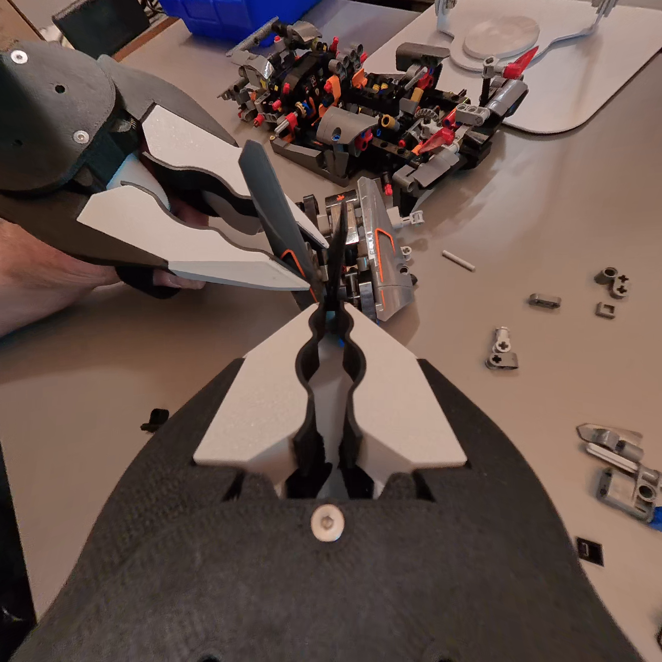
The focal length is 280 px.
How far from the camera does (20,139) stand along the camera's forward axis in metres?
0.115

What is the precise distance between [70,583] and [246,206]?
140mm

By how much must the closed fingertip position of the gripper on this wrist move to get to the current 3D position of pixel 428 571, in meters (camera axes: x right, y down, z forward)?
(0.015, 0.053, -0.109)

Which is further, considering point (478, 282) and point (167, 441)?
point (478, 282)

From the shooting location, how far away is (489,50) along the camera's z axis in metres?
0.249

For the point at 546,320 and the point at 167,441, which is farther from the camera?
the point at 546,320

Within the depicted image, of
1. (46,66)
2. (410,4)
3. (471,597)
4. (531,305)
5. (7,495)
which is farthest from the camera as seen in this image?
(410,4)

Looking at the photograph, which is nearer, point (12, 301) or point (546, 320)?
point (546, 320)

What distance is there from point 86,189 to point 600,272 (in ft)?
0.887

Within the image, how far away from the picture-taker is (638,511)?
0.386ft

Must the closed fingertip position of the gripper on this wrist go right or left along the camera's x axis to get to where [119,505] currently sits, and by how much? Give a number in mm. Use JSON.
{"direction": "left", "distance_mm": 43}

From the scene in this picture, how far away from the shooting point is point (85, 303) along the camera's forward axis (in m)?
0.254

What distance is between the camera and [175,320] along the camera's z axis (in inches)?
8.81

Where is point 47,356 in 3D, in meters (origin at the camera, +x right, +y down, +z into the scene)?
(-0.242, 0.022, 0.238)

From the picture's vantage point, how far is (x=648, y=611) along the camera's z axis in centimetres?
11.2

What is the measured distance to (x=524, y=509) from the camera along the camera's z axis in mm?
55

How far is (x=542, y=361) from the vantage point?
0.510 ft

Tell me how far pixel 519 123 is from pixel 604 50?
0.103 m

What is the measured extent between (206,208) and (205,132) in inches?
1.73

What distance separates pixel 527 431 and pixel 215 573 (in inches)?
6.19

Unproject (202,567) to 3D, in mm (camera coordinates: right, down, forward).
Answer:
(-20, 37, 44)

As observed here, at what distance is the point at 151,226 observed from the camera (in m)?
0.124

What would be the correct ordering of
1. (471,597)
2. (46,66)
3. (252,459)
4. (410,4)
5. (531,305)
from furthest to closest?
(410,4) → (531,305) → (46,66) → (252,459) → (471,597)

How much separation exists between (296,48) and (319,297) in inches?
10.89

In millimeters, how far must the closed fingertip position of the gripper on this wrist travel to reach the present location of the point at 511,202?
157

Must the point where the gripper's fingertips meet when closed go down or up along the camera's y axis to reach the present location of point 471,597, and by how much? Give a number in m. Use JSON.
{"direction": "down", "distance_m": 0.055}

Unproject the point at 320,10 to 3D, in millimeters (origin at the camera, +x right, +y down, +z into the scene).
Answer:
(-15, -440, 381)
